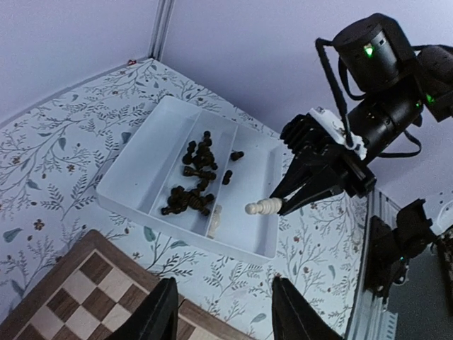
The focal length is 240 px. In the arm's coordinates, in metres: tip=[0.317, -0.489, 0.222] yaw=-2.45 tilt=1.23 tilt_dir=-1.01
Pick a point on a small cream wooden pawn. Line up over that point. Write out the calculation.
Small cream wooden pawn: pixel (270, 205)
Going straight down, the gripper lands at: (161, 325)
Gap right in the picture ~ 0.079 m
Gap up in the picture ~ 0.111 m
Picture right, in the arm's axes = (cos(yaw), sin(yaw)) = (cos(-2.45), sin(-2.45)) = (-0.770, -0.638)
Picture up, in the arm's axes = (-sin(yaw), cos(yaw)) = (0.638, -0.770)
Move = gap right * picture right + gap up * picture up = 0.079 * (-0.770, -0.638) + 0.111 * (0.638, -0.770) = (0.010, -0.136) m
Target = tip + move = (0.317, -0.489) + (0.010, -0.136) = (0.327, -0.625) m
Length of the move = sqrt(0.010**2 + (-0.136)**2) = 0.136 m
Already lined up (within 0.02 m)? 0.136 >= 0.02, so no
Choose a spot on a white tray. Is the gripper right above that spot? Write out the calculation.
White tray: pixel (136, 185)
Going straight down, the gripper lands at: (161, 325)
Gap right in the picture ~ -0.067 m
Gap up in the picture ~ 0.194 m
Picture right, in the arm's axes = (cos(yaw), sin(yaw)) = (cos(-2.45), sin(-2.45)) = (-0.770, -0.638)
Picture up, in the arm's axes = (-sin(yaw), cos(yaw)) = (0.638, -0.770)
Move = gap right * picture right + gap up * picture up = -0.067 * (-0.770, -0.638) + 0.194 * (0.638, -0.770) = (0.175, -0.107) m
Target = tip + move = (0.317, -0.489) + (0.175, -0.107) = (0.492, -0.596) m
Length of the move = sqrt(0.175**2 + (-0.107)**2) = 0.205 m
Lined up (within 0.02 m)? 0.205 >= 0.02, so no
